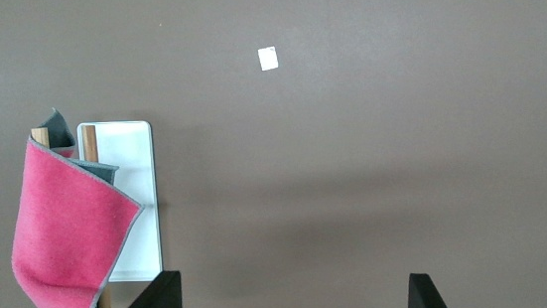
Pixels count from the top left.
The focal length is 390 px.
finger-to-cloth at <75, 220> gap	40.0 centimeters
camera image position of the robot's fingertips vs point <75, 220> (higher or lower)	lower
